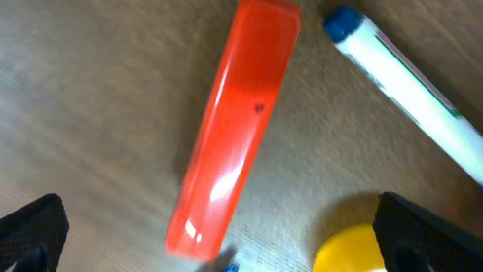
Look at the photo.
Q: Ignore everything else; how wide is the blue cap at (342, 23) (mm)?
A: 13
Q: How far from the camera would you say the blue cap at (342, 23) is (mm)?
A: 121
